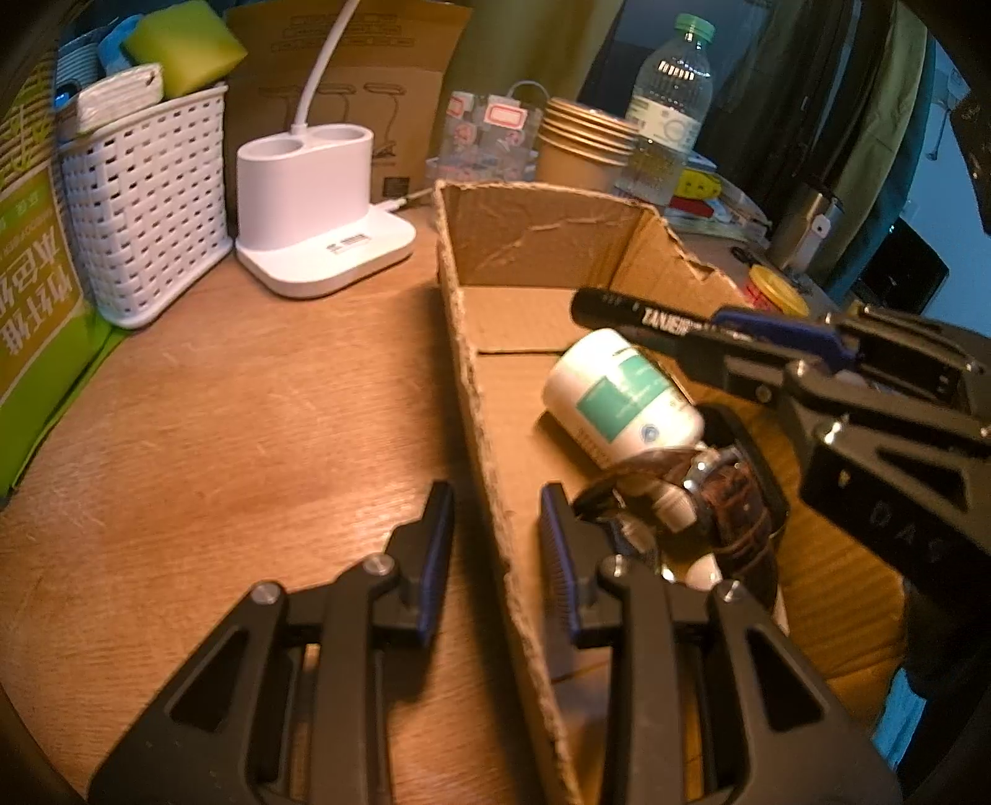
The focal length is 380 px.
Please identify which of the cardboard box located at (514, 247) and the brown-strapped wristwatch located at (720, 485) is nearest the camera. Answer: the brown-strapped wristwatch
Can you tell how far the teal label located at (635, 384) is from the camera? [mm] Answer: about 125 millimetres
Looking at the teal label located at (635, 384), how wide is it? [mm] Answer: about 17 millimetres
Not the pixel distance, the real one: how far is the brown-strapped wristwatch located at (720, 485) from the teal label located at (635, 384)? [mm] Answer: about 56 millimetres
